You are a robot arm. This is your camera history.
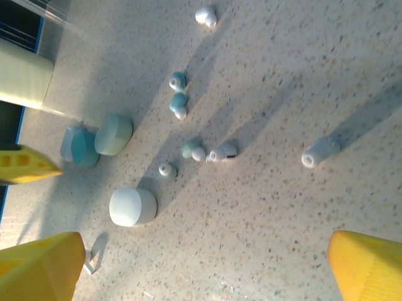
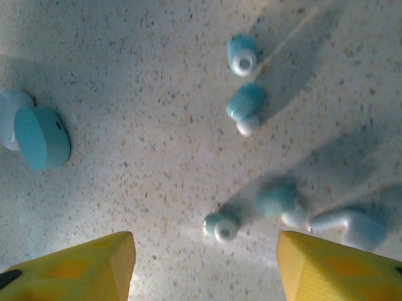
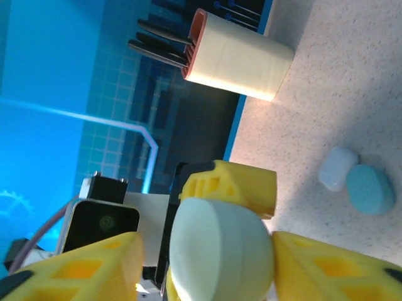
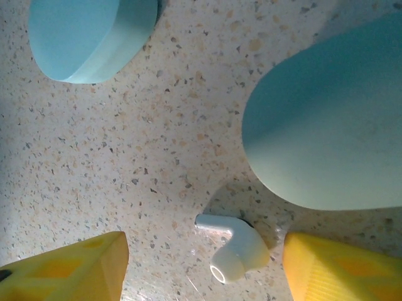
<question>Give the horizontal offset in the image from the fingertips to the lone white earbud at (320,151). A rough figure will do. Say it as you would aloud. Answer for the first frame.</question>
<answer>Right by seven centimetres</answer>
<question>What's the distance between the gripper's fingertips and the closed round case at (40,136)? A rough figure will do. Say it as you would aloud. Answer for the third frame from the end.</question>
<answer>Eighteen centimetres</answer>
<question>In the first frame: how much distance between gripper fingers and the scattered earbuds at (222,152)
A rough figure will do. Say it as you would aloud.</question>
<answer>Twelve centimetres</answer>
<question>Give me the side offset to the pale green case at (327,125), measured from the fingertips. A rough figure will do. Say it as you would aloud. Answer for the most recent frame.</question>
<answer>Right by three centimetres</answer>
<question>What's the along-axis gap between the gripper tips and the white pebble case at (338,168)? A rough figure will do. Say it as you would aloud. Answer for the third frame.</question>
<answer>Twenty-two centimetres</answer>
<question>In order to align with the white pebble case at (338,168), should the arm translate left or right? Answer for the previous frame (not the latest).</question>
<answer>Right</answer>
